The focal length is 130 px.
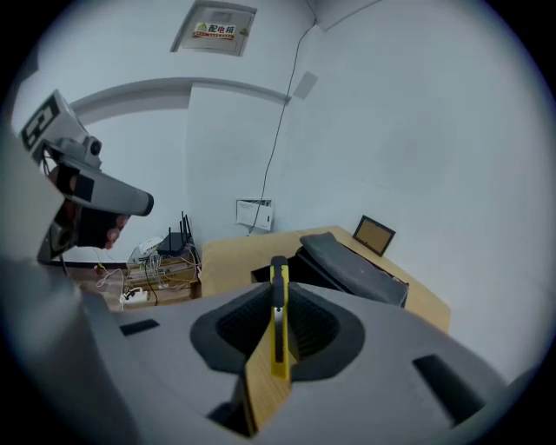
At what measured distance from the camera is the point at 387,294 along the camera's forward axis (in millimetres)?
180

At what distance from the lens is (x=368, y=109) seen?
399 mm

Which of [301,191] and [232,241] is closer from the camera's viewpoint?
[232,241]

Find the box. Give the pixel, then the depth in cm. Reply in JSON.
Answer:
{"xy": [351, 265], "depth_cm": 25.2}

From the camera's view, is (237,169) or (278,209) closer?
(237,169)

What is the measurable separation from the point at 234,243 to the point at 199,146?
72.0cm

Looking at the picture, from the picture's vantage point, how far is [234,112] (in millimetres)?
682

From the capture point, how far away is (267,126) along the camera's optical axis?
80.0 cm

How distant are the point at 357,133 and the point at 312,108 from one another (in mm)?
429

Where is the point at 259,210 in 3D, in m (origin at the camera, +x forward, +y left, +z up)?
(0.960, 0.146, 0.063)

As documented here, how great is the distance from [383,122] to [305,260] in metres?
0.600

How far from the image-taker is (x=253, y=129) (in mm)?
778

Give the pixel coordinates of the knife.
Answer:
(278, 326)

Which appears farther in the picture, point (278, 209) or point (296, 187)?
point (278, 209)

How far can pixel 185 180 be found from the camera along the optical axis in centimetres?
76.5

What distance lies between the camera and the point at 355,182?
1.735ft

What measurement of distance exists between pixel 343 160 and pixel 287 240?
1.559ft

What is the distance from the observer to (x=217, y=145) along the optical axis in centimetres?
74.0

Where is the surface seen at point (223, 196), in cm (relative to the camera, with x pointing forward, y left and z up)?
(90.4, 40.2, 16.3)
